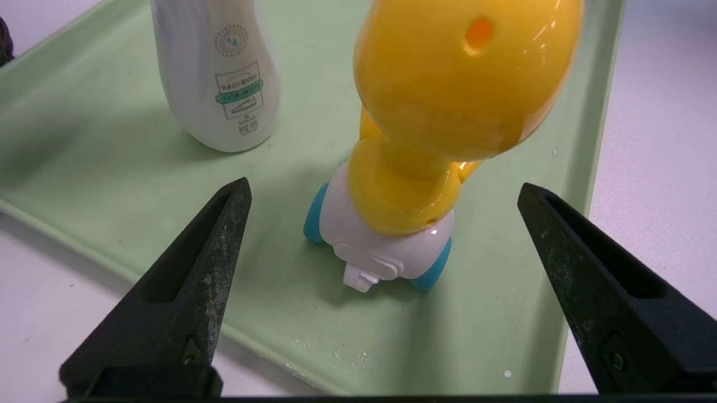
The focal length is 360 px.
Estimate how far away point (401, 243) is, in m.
0.125
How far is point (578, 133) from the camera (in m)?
0.207
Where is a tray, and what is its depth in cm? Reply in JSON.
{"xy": [110, 178], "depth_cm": 15.8}
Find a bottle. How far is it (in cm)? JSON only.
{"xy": [215, 52], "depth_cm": 12.0}
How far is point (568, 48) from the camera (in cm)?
7.2
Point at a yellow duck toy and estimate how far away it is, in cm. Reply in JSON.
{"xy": [461, 60], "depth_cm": 6.7}
